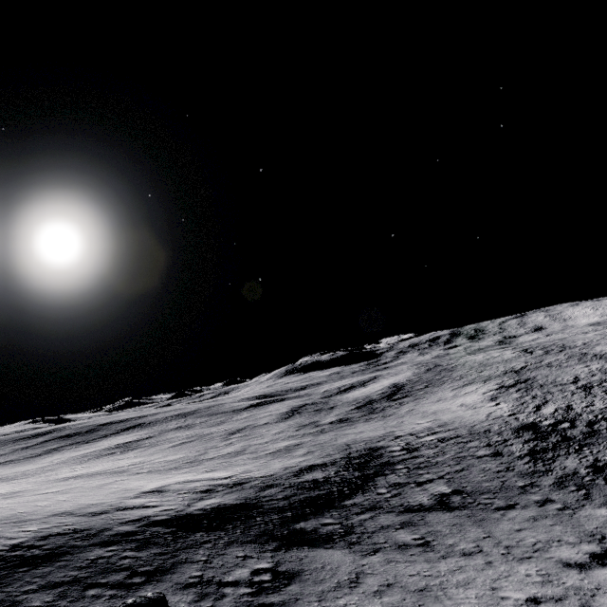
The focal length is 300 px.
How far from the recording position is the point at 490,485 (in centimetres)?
1672

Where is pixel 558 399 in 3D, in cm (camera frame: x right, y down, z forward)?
(2543, 961, 3031)

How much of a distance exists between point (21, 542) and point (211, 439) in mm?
31126

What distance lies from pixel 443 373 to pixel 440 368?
735cm

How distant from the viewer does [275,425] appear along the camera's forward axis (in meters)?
44.7

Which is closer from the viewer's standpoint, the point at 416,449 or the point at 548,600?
the point at 548,600

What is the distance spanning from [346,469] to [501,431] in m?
13.8

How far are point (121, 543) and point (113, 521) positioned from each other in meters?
2.84

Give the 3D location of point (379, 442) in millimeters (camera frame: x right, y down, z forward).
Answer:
(6898, 12554, 27422)

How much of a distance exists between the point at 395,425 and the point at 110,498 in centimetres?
2633

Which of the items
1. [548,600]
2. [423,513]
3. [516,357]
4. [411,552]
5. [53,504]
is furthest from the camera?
[516,357]

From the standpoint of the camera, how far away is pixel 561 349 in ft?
183

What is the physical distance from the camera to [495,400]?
1394 inches

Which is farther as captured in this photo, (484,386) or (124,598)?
(484,386)

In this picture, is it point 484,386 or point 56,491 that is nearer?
point 56,491

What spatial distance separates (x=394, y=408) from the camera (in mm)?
43625

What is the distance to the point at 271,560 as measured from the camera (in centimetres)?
1133

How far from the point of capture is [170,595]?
9312mm

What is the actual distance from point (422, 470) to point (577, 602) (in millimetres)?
11593

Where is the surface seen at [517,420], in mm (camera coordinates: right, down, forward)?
(18949, 10378, 26891)

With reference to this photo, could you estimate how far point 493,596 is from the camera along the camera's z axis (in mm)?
9062

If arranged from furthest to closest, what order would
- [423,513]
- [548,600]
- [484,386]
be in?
[484,386], [423,513], [548,600]

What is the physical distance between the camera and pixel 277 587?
9.75 meters
